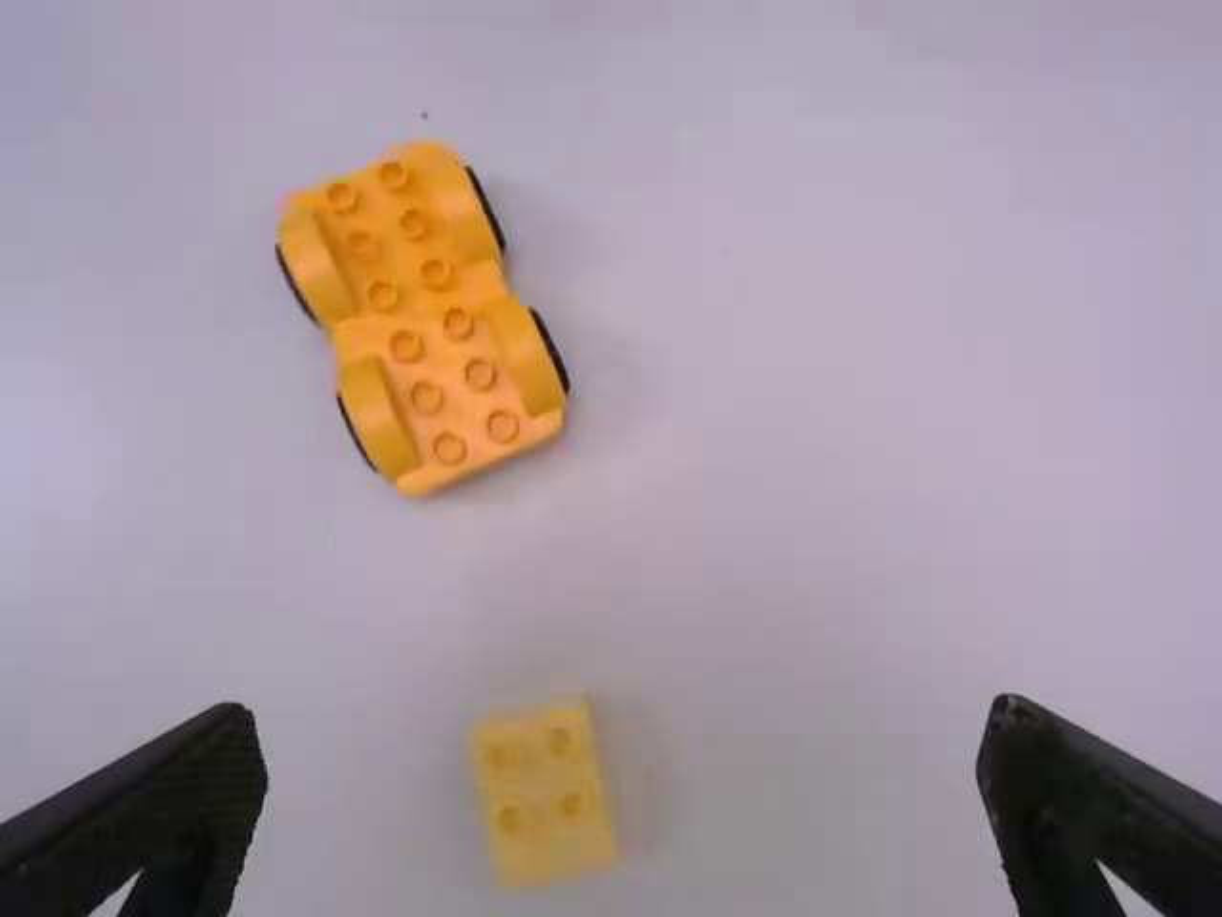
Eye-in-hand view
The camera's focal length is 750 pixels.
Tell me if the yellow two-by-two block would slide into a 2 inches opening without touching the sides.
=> Yep
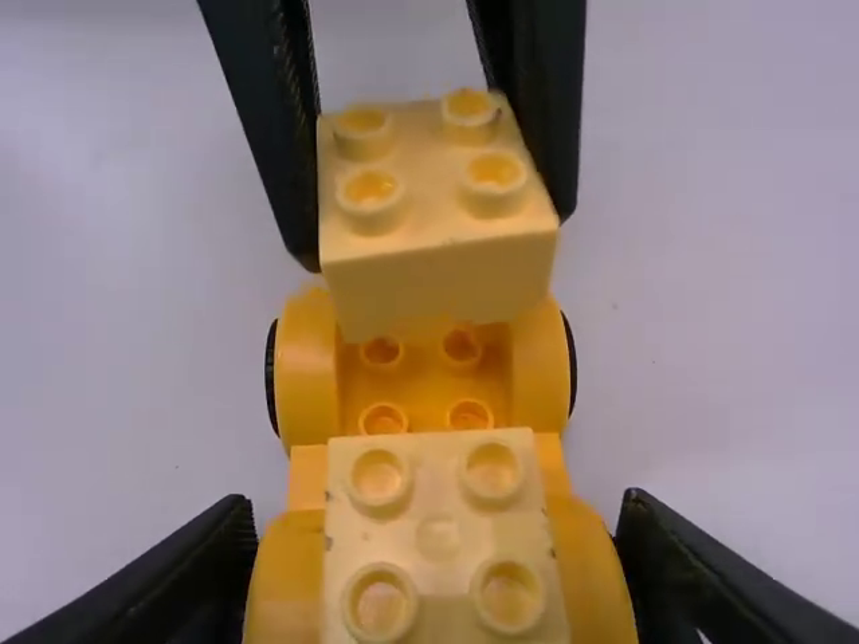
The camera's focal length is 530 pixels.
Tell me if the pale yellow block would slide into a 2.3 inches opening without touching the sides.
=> Yep
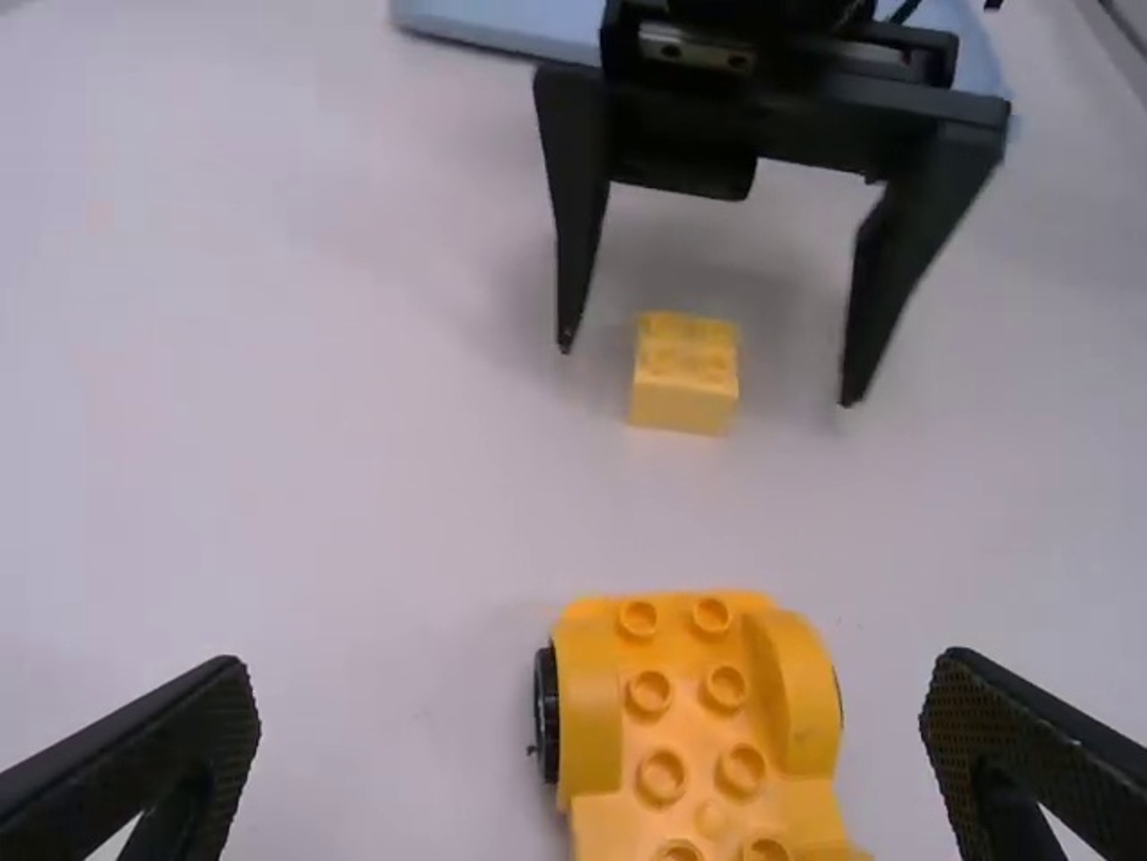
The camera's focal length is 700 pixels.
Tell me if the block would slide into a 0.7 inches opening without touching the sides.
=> Nope
